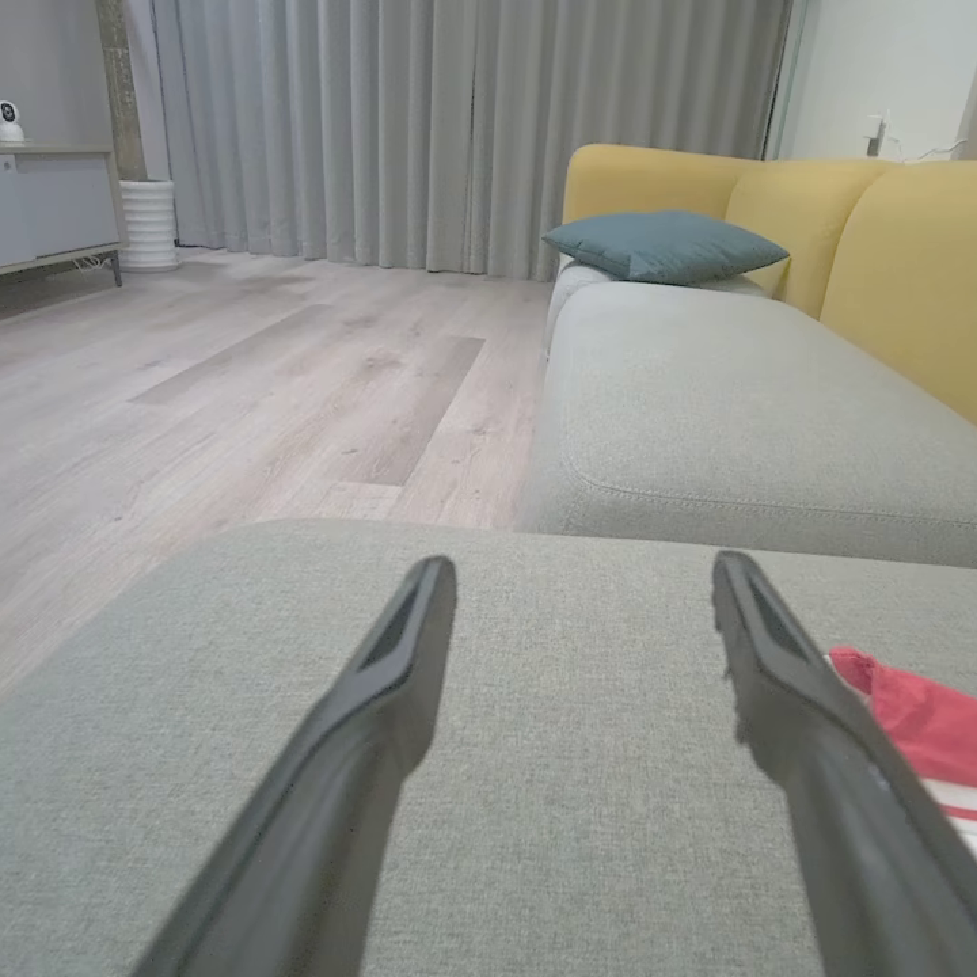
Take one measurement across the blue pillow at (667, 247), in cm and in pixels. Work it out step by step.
True span ≈ 58.8 cm
Edges: (555, 247), (780, 247)
Apparent span = 780 − 555 = 225 px
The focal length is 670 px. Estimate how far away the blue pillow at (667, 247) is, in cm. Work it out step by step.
Depth = focal length × true span / apparent span = 670 × 58.8 / 225 = 175.1 cm
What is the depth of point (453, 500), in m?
1.264
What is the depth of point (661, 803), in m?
0.251
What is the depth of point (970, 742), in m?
0.242
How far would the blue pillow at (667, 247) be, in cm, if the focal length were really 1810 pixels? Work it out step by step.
Depth = focal length × true span / apparent span = 1810 × 58.8 / 225 = 473.0 cm
